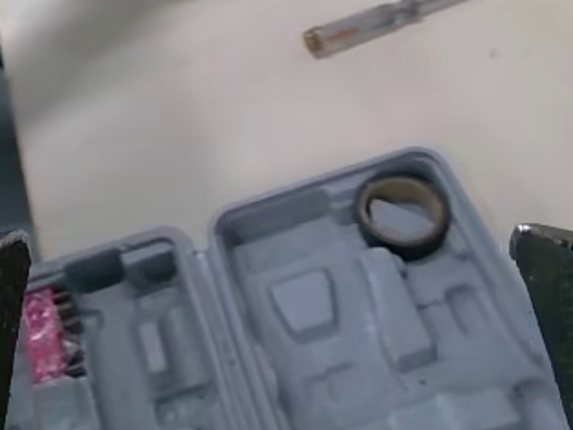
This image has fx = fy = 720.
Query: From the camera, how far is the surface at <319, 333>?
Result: around 32.7 cm
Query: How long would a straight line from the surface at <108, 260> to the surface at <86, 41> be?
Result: around 16.8 cm
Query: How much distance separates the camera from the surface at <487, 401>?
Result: around 30.3 cm
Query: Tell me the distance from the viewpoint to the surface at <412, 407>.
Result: around 30.6 cm
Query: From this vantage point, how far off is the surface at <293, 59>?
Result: around 42.2 cm
